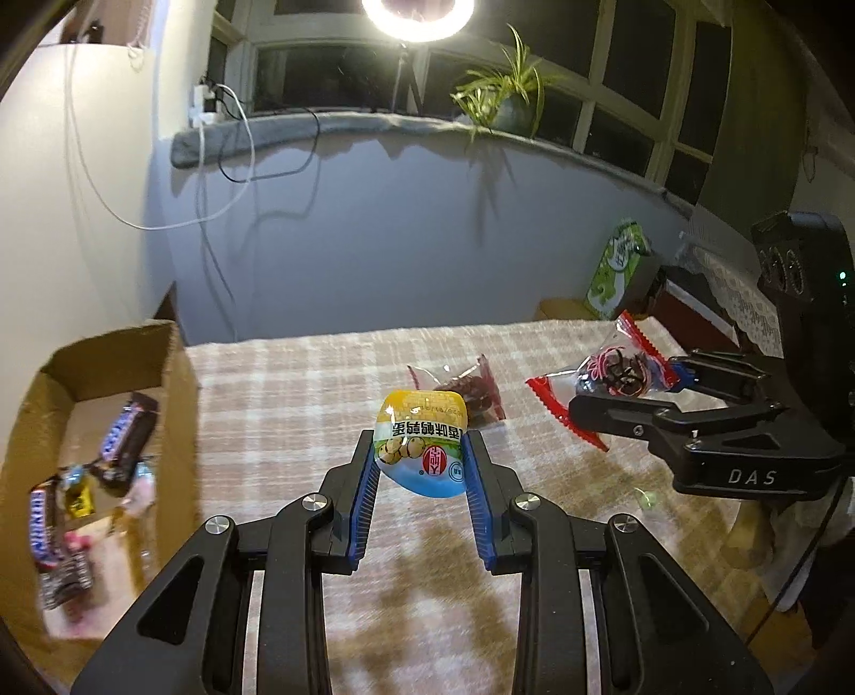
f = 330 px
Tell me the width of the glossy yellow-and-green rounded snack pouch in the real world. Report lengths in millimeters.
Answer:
30
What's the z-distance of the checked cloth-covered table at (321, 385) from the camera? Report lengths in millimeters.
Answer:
260
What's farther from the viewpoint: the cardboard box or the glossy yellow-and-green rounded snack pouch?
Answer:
cardboard box
